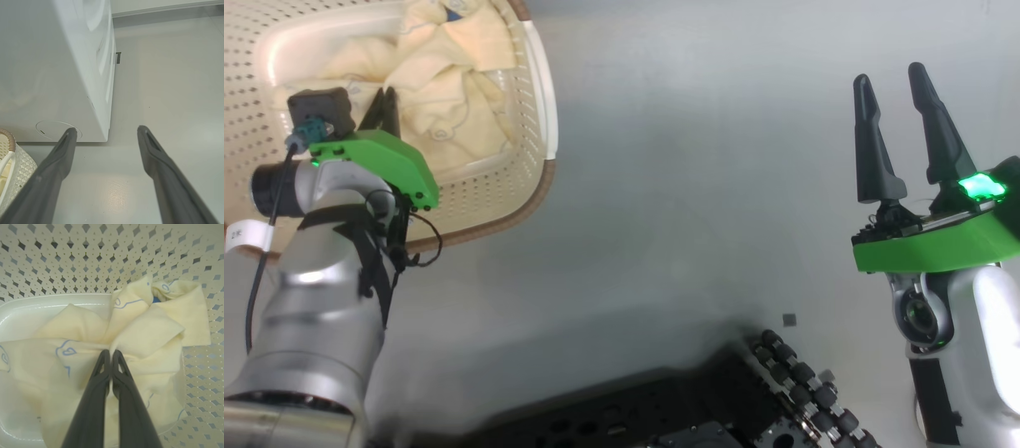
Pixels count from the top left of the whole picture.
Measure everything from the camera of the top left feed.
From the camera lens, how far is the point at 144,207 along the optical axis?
1.067ft

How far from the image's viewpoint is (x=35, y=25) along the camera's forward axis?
159 millimetres

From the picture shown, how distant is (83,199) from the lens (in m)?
0.351

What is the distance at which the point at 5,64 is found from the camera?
20.4cm

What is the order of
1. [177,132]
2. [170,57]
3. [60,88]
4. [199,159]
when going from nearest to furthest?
[60,88] → [199,159] → [177,132] → [170,57]

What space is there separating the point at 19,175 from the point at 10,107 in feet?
0.442

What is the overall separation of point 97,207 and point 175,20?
2.799ft

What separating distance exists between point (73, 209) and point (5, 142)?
224mm

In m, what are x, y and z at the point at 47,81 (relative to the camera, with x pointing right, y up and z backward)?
(-0.098, 0.046, -0.227)

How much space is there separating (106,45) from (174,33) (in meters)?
0.437

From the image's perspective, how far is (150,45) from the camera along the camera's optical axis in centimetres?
65.9

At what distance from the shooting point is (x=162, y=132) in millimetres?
422

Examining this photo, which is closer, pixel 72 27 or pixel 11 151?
pixel 72 27

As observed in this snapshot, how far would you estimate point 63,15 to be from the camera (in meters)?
0.158

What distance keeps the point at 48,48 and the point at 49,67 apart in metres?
0.031

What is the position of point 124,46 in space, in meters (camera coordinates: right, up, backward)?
(0.057, 0.294, -0.682)

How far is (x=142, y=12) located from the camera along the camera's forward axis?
2.239 feet

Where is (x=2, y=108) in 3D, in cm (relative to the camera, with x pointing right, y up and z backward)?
(-21.9, 0.6, -29.6)

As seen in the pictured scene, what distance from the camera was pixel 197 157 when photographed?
1.221 feet

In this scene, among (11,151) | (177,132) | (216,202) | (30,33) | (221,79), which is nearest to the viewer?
(30,33)

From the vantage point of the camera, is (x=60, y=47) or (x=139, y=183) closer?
(x=60, y=47)

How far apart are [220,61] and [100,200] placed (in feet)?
1.979

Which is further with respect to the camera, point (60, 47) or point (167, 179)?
point (60, 47)
